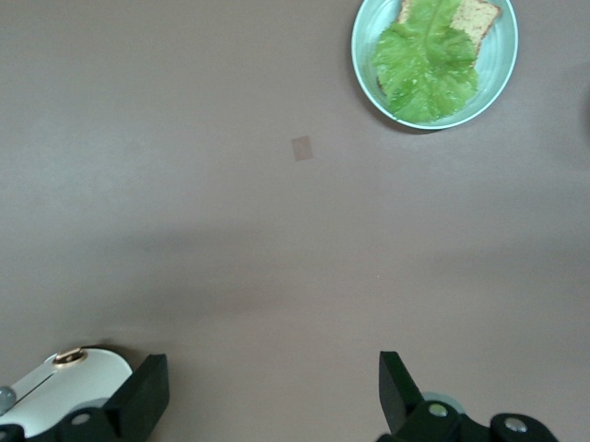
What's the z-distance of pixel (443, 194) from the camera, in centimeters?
Estimated at 47.5 centimeters.
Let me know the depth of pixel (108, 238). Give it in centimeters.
Somewhere near 49.5 centimeters.
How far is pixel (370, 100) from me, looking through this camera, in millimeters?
I'd say 462 millimeters.
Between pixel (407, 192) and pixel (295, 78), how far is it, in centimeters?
~20.9 centimeters
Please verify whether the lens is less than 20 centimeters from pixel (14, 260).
No.
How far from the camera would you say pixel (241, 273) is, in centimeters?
49.6 centimeters from the camera.
